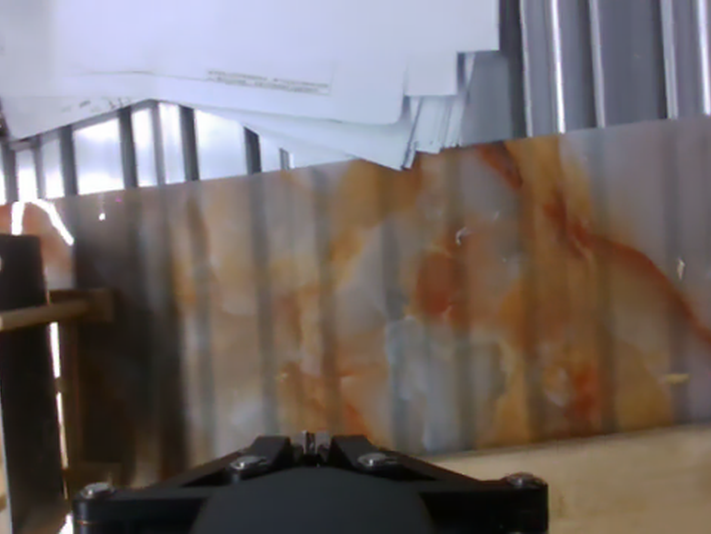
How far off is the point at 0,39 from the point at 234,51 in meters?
0.148

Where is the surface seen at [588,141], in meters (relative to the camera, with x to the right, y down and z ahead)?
(0.132, -0.071, 0.385)

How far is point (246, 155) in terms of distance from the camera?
0.403 m

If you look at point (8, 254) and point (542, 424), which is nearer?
point (8, 254)

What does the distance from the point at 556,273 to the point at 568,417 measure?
0.272ft

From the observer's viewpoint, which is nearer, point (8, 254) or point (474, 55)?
point (8, 254)

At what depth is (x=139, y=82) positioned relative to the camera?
0.399 meters

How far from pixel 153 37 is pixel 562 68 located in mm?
241

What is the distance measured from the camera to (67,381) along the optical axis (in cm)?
41.5

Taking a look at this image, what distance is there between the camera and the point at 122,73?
400 mm

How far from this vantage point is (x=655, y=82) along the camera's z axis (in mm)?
382

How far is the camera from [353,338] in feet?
1.320

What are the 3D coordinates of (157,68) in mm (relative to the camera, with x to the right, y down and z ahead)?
(-119, -119, 398)

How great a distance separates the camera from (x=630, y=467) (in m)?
0.374

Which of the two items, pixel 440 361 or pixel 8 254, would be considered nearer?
pixel 8 254

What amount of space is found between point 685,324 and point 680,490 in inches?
3.53

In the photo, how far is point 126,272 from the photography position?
41.2cm

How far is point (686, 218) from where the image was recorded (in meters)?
0.383

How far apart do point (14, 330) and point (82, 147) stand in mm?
128

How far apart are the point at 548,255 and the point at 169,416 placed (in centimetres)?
24.9

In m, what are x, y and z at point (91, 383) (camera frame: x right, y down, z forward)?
(-0.167, 0.074, 0.418)
